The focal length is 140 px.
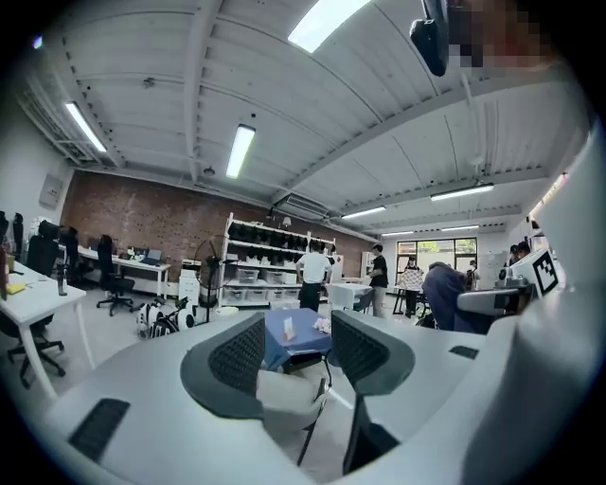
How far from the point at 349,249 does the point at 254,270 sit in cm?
396.6

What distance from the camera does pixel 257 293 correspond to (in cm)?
292.6

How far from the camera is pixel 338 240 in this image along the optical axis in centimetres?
518.1

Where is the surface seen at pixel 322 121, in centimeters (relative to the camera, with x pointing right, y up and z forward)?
(28.5, 150.6, 145.4)

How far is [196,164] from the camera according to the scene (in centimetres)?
229.1

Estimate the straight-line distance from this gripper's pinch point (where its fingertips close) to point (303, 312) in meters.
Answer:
1.457

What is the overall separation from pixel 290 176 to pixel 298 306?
295.1cm

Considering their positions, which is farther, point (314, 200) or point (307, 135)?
point (314, 200)

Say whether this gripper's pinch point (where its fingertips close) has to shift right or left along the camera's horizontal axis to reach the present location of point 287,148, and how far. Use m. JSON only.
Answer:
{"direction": "left", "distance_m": 0.198}

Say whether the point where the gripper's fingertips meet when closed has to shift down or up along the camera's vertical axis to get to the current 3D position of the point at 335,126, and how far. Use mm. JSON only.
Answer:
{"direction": "up", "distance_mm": 1539}

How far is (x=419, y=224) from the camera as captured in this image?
3.729 m

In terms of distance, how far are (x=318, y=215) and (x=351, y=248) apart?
2.336 m

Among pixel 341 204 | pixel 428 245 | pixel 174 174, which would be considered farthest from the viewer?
pixel 428 245

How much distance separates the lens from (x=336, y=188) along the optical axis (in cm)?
305.0

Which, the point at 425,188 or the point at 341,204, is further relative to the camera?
the point at 341,204

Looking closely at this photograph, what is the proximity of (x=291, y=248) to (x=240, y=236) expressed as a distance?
4.096 feet

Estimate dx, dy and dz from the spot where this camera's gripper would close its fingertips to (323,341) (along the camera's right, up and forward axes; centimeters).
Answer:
(16.5, -66.6, 79.6)

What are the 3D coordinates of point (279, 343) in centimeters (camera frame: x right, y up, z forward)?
(-12.5, -64.1, 79.0)

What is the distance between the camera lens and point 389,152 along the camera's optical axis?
1738 mm

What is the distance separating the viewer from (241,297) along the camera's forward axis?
107.78 inches

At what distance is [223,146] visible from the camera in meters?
1.925

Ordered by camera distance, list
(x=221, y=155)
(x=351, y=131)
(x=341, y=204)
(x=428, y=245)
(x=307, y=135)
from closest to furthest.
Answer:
(x=351, y=131)
(x=307, y=135)
(x=221, y=155)
(x=341, y=204)
(x=428, y=245)

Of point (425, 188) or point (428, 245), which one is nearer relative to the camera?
point (425, 188)

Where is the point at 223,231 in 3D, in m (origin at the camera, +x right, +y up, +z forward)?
(-1.824, 0.263, 3.208)

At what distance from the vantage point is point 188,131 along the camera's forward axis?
1302mm

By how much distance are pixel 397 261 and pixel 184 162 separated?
734.3 cm

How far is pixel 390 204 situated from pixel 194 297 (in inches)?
183.66
